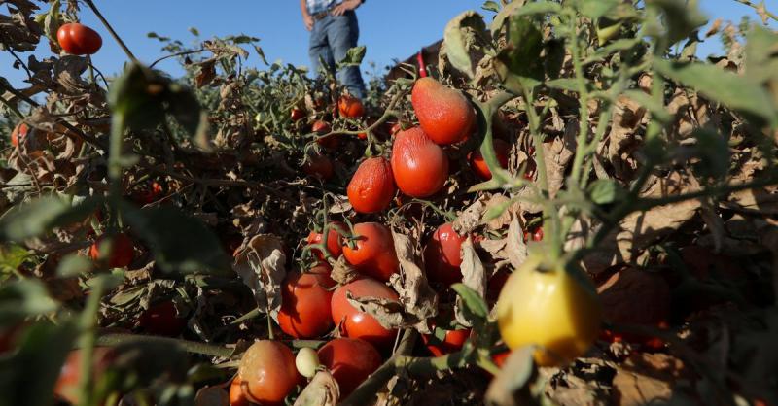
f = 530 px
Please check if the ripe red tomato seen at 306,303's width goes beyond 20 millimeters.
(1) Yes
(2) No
1
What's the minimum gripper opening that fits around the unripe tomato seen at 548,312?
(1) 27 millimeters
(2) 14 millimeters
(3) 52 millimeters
3
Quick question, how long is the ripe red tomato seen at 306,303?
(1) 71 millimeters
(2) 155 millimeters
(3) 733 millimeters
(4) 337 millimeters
1
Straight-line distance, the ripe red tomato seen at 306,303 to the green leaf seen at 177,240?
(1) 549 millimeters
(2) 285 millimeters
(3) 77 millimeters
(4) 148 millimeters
2
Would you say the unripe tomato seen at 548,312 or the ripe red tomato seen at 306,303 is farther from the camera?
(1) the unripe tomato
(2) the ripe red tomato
2
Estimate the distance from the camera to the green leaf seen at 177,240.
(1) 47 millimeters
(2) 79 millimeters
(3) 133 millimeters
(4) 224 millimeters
4
